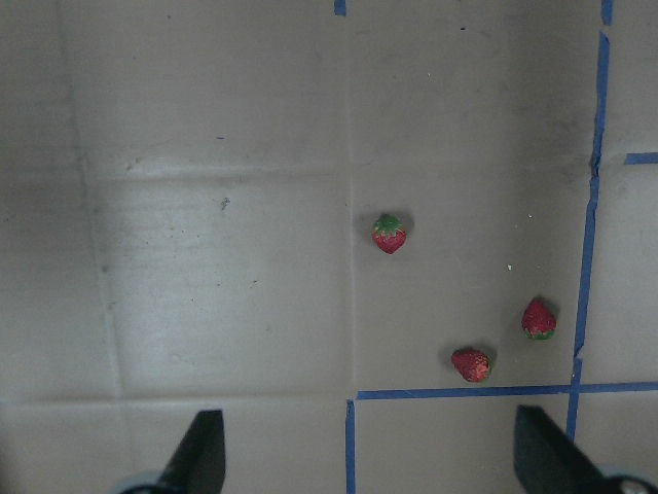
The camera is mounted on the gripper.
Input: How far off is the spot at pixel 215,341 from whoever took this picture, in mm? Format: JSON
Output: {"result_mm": 490}
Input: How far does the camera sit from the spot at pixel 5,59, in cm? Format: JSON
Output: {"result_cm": 42.8}
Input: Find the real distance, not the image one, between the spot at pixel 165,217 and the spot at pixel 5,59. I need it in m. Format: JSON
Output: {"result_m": 0.199}
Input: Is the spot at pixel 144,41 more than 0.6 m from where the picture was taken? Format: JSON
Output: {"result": false}
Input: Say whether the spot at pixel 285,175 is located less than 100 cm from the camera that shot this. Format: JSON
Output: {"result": true}
